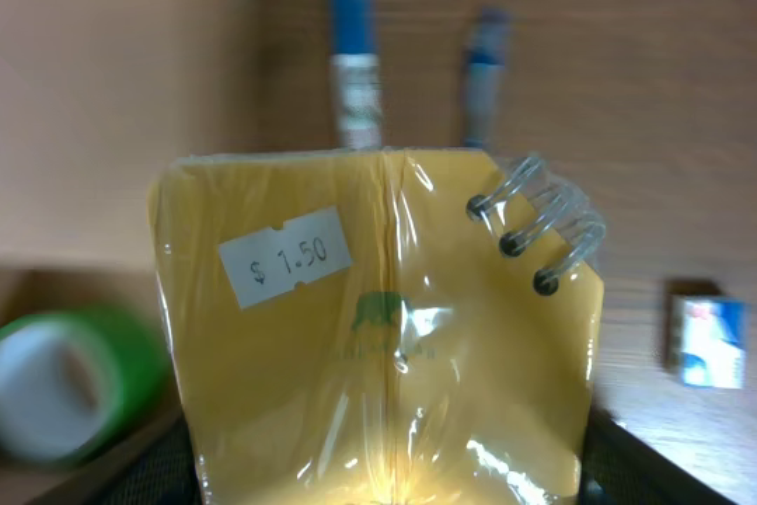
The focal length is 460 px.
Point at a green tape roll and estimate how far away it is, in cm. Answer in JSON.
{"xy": [73, 365], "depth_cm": 31.7}
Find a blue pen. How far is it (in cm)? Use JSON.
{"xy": [484, 58], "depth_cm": 26.5}
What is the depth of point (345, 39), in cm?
26.1
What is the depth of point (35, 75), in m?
0.191
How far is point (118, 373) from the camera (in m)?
0.265
